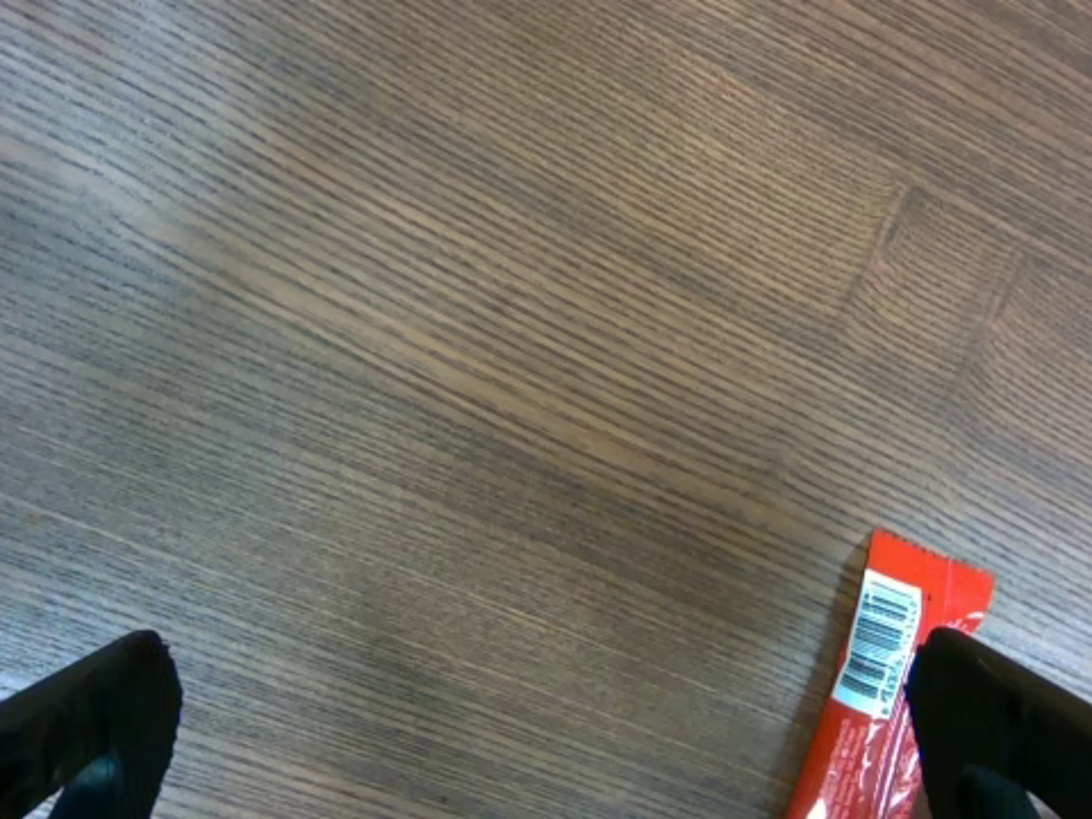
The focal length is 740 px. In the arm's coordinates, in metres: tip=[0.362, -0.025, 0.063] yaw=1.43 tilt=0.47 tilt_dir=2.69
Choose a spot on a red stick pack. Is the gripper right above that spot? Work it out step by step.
Red stick pack: pixel (922, 592)
Spot straight below the gripper: (494, 557)
Gap right in the picture ≈ 0.105 m
Gap up in the picture ≈ -0.011 m
Picture right, in the arm's axes = (cos(yaw), sin(yaw)) = (cos(1.43), sin(1.43)) = (0.140, 0.990)
Picture up, in the arm's axes = (-sin(yaw), cos(yaw)) = (-0.990, 0.140)
Move = gap right × picture right + gap up × picture up = 0.105 × (0.140, 0.990) + (-0.011) × (-0.990, 0.140) = (0.026, 0.102) m
New position = tip + move = (0.362, -0.025) + (0.026, 0.102) = (0.388, 0.077) m
Length of the move = √(0.026² + 0.102²) = 0.105 m
Lined up (within 0.02 m)? 0.105 ≥ 0.02, so no
